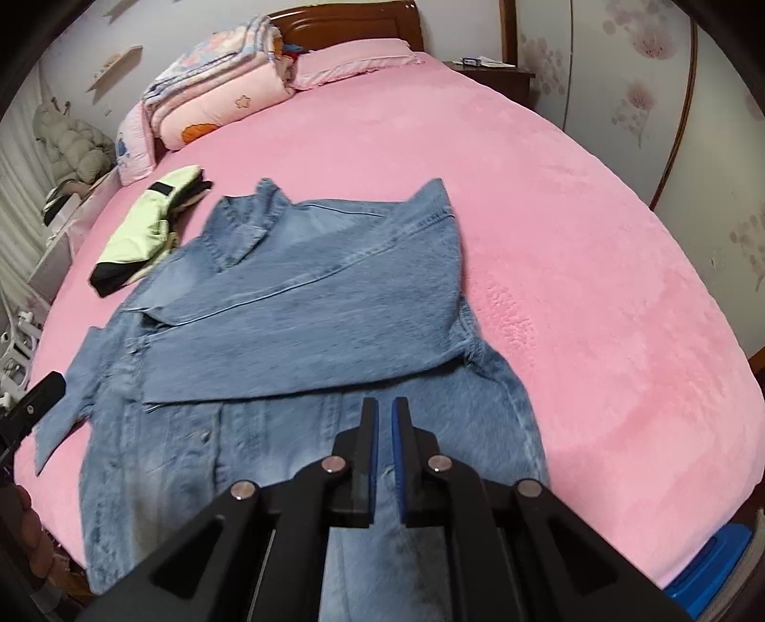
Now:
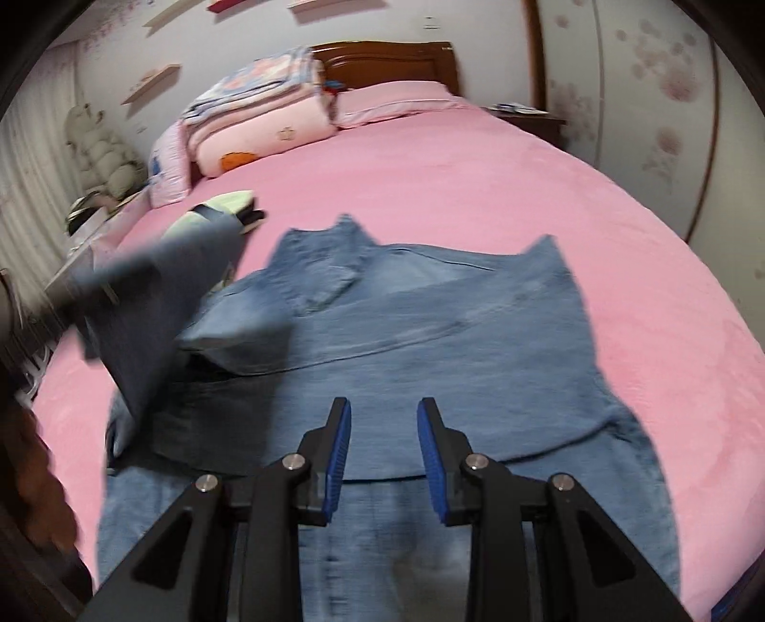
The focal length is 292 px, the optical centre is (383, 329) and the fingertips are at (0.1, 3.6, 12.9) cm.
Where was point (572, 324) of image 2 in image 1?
[436, 261]
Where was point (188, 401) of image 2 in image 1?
[136, 351]
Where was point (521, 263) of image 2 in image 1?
[404, 208]
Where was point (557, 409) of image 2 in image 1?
[406, 342]
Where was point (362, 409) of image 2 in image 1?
[252, 343]
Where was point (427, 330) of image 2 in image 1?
[311, 274]
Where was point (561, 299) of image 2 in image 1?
[430, 239]
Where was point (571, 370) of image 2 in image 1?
[428, 305]
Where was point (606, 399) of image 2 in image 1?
[463, 335]
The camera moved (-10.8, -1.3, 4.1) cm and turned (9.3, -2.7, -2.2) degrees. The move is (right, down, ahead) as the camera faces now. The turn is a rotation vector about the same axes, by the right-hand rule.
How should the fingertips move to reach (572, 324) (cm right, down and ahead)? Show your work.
Same point in image 1: (436, 261)
Lens distortion: too large to triangulate
Estimated depth: about 23.0 cm
Right of the camera: about 17.5 cm
Down from the camera: about -0.5 cm
Offset = (right, down, depth) - fingertips = (17.5, -0.5, 23.0) - (0.1, 3.6, 12.9) = (17.4, -4.1, 10.1) cm
Between the fingers? no
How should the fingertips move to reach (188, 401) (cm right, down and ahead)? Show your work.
Same point in image 1: (136, 351)
Lens distortion: too large to triangulate
Estimated depth: about 25.1 cm
Right of the camera: about -20.6 cm
Down from the camera: about 7.6 cm
Offset = (right, down, depth) - fingertips = (-20.6, 7.6, 25.1) - (0.1, 3.6, 12.9) = (-20.7, 4.0, 12.2) cm
Between the fingers? no
